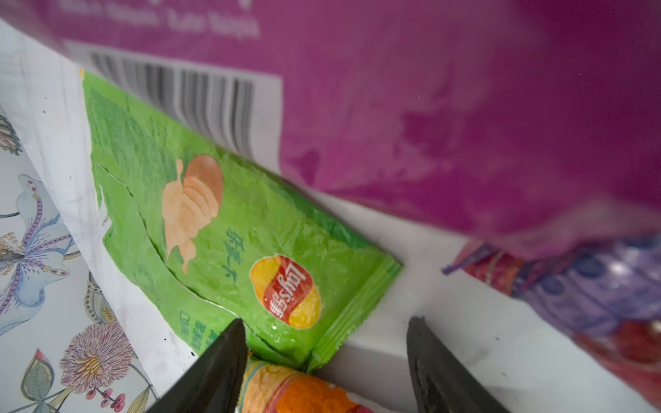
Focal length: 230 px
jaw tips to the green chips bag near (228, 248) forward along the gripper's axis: 1.1 in
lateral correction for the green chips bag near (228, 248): left
